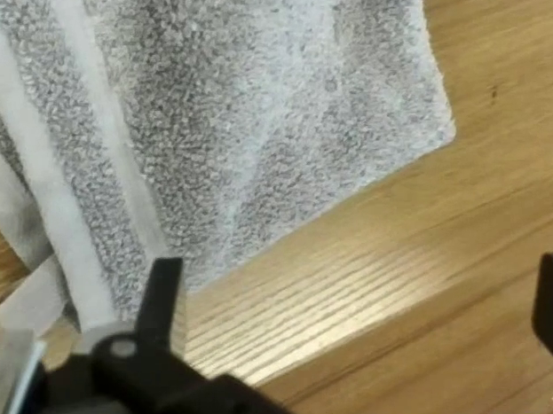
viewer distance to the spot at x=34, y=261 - 224 mm
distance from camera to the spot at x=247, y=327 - 280 mm
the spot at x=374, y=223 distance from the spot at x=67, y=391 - 200 mm
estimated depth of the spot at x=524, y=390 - 377 mm
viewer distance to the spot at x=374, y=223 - 292 mm
